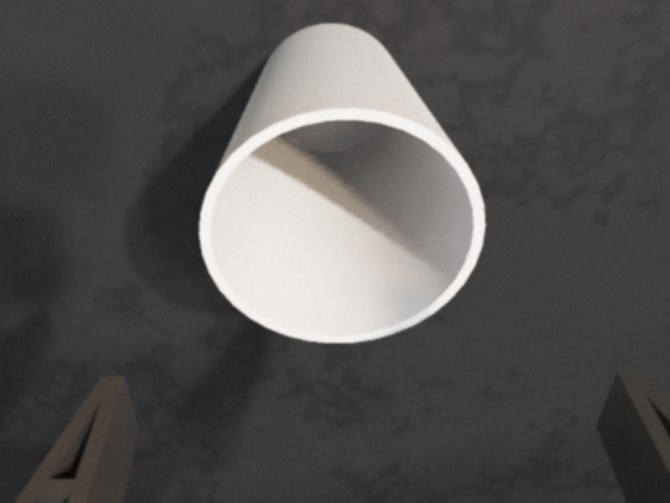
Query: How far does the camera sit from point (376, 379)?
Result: 15.4 inches
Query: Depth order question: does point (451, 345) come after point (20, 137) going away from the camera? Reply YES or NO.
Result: YES
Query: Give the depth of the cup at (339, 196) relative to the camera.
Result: 10.9 inches
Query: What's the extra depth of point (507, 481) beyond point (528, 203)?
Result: 5.1 inches
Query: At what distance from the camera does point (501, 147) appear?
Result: 12.1 inches
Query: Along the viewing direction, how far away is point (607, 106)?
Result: 11.7 inches
